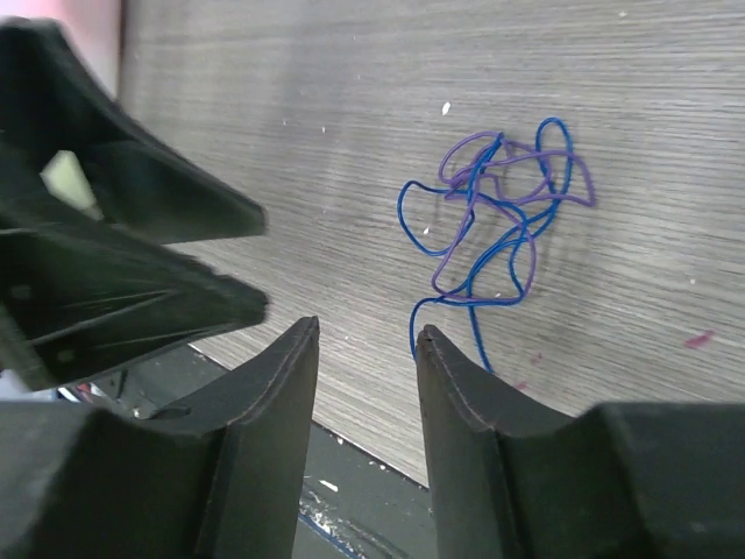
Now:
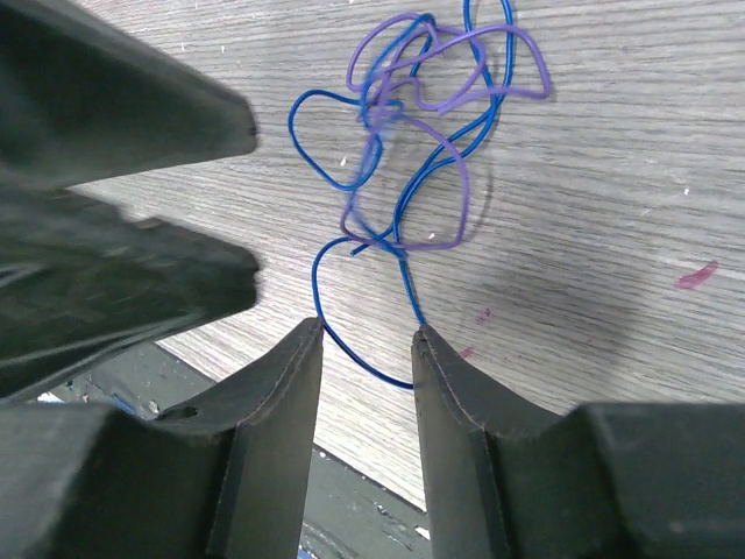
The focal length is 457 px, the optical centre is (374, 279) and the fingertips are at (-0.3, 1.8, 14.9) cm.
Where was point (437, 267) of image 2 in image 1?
[500, 319]
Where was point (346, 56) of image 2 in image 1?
[437, 153]
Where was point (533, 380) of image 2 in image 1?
[572, 409]
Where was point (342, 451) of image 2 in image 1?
[403, 464]
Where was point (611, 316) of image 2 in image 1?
[636, 364]
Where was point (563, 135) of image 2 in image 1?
[606, 233]
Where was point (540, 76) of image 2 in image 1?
[589, 189]
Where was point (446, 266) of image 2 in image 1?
[508, 318]
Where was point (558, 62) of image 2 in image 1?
[604, 182]
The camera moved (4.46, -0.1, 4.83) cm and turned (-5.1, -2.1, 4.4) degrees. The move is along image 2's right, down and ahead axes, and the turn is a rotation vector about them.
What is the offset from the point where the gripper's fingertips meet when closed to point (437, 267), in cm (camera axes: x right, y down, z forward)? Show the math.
Same point in image 1: (500, 319)
Lens distortion: small
Without the rotation = (500, 319) rotated by (5.1, 2.1, -4.4) degrees = (519, 268)
Shift in x = 519 − 437 = 82 px
Pixels from centre = 519 − 374 = 145 px
Depth = (focal length × move right − pixels from centre × move ahead) ÷ shift = (457 × 4.46 − 145 × 4.83) ÷ 82 = (2038.22 − 700.35) ÷ 82 = 1337.87 ÷ 82 = 16.3 cm
Right of the camera = (x − centre x) × depth ÷ focal length = (437 − 374) × 16.3 ÷ 457 = 2.2 cm
Down from the camera = (y − centre y) × depth ÷ focal length = (267 − 279) × 16.3 ÷ 457 = -0.4 cm
From the fingertips = (right, down, depth) − fingertips = (2.2, -0.4, 16.3) − (-0.3, 1.8, 14.9) = (2.5, -2.2, 1.4) cm
Would the fingertips close on that exact spot? no
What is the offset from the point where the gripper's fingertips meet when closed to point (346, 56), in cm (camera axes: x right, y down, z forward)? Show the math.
Same point in image 1: (437, 153)
Lens distortion: small
Without the rotation = (437, 153) rotated by (5.1, 2.1, -4.4) degrees = (444, 102)
Shift in x = 444 − 346 = 98 px
Pixels from centre = 444 − 374 = 70 px
Depth = (focal length × move right − pixels from centre × move ahead) ÷ shift = (457 × 4.46 − 70 × 4.83) ÷ 98 = (2038.22 − 338.1) ÷ 98 = 1700.12 ÷ 98 = 17.3 cm
Right of the camera = (x − centre x) × depth ÷ focal length = (346 − 374) × 17.3 ÷ 457 = -1.1 cm
Down from the camera = (y − centre y) × depth ÷ focal length = (56 − 279) × 17.3 ÷ 457 = -8.4 cm
From the fingertips = (right, down, depth) − fingertips = (-1.1, -8.4, 17.3) − (-0.3, 1.8, 14.9) = (-0.8, -10.2, 2.4) cm
Would the fingertips close on that exact spot? no
